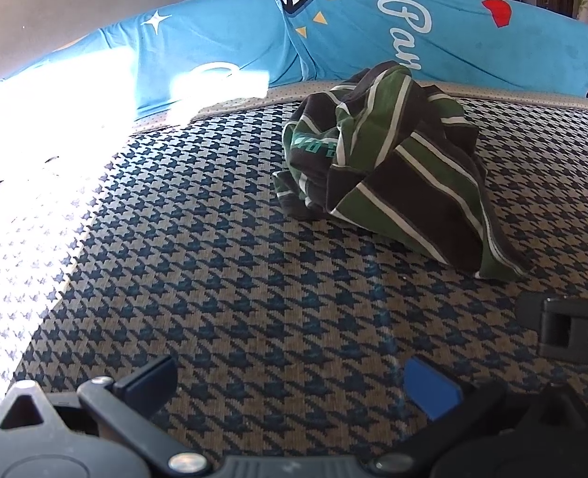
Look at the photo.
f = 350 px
<question>Tell me if the blue printed bolster at <377, 33> is beyond 30 centimeters from the camera. True or false?</question>
<answer>True</answer>
<question>In this picture, how far from the camera is the striped garment at <391, 160>?</question>
<answer>Roughly 26.3 centimeters</answer>
<question>Between point <124, 17> and the houndstooth bedcover at <236, 282>, what's closest to the camera?</question>
<answer>The houndstooth bedcover at <236, 282></answer>
<question>which of point <64, 381> and point <244, 129> does the camera see from farther away</question>
<answer>Point <244, 129></answer>
<question>From where the camera sits, does point <120, 325> lie nearer than point <234, 108>? True or false?</question>
<answer>True</answer>
<question>What's the range from the camera to point <197, 140>?</question>
<answer>Roughly 42.4 centimeters</answer>
<question>If you stretched a string from point <29, 111> straight to the houndstooth bedcover at <236, 282>, how long would it be?</question>
<answer>Roughly 53.6 centimeters</answer>
<question>Given 100 centimeters, is point <29, 111> nearer the camera than that? True or false?</question>
<answer>True</answer>
